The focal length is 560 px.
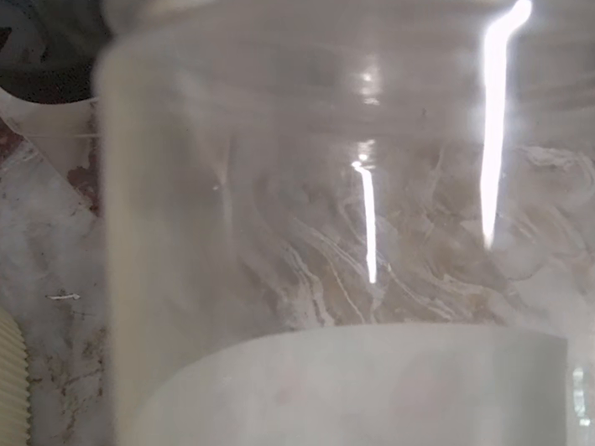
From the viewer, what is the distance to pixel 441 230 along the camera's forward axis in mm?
52

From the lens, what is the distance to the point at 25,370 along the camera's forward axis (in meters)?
0.307

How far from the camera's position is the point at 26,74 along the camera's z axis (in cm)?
26.0

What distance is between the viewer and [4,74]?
0.263 m

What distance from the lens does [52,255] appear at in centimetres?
35.6

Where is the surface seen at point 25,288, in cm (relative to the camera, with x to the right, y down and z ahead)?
(-14.5, 3.6, 34.7)

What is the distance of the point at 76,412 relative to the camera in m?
0.304

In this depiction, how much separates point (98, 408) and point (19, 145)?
182 millimetres

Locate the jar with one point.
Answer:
(407, 257)

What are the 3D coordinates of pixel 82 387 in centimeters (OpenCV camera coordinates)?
(-10.5, 8.0, 31.0)

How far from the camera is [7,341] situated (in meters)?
0.301

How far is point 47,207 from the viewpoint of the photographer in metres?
0.374
